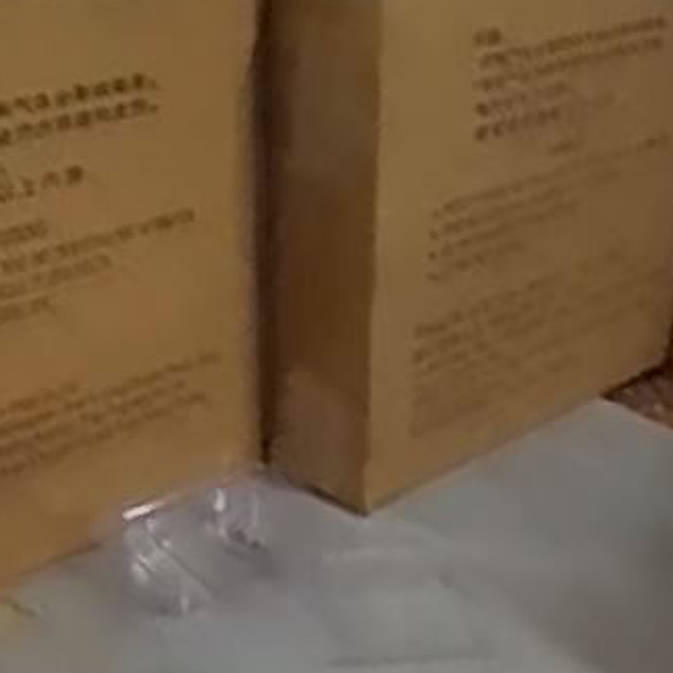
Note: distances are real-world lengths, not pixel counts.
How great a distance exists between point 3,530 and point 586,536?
286 mm

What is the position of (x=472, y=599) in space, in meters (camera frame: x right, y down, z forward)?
(0.062, 0.120, 0.637)

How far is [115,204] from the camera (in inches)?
24.09

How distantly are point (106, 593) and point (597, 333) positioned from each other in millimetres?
337

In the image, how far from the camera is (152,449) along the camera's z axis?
0.667 metres

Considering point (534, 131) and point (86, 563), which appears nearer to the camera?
point (86, 563)

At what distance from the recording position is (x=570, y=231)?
0.758m

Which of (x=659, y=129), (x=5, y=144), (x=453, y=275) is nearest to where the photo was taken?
(x=5, y=144)

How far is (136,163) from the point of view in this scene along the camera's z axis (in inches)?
24.20

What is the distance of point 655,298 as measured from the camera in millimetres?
834

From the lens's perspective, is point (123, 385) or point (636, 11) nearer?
point (123, 385)

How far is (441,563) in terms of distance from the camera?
658mm

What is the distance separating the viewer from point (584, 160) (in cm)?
74.4

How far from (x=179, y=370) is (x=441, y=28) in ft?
0.671

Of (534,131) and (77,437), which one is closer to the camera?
(77,437)

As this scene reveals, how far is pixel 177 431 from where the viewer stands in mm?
676

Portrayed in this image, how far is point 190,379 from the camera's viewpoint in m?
0.674

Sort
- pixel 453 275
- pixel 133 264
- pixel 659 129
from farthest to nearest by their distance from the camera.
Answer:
pixel 659 129 → pixel 453 275 → pixel 133 264

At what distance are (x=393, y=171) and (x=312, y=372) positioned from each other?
11.7cm

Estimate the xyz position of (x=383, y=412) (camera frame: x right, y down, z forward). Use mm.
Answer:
(23, 38, 687)

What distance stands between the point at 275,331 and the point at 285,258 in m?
0.039

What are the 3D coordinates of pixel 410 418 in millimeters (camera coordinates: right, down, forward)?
(37, 42, 704)

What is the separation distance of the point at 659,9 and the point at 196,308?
0.983 ft
